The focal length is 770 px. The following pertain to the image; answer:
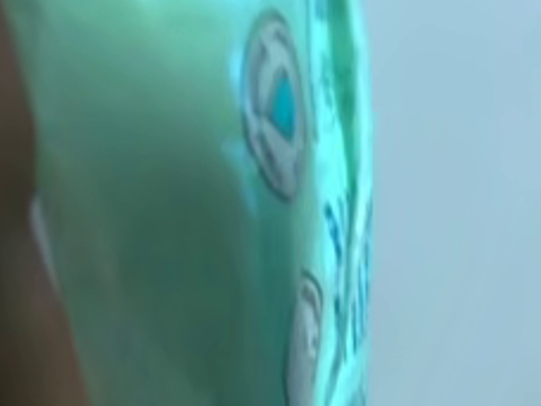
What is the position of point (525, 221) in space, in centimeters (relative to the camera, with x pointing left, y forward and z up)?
(-17.5, 54.5, -1.4)

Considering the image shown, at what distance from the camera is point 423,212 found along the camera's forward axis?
57.5 centimetres

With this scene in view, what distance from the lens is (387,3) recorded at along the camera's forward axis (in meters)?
0.55

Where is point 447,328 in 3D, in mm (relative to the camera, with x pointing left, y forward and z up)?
(-132, 590, -95)

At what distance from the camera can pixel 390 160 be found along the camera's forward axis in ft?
1.90

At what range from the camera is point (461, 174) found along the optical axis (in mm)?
557

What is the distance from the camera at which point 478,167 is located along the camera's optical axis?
549mm

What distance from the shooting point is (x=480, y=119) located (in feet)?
1.78

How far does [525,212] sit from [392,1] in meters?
0.17

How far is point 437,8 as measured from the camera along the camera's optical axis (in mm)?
536

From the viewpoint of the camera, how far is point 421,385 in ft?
2.00

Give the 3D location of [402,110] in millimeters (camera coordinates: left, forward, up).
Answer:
(-93, 563, 66)

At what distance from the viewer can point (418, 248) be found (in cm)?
58.3
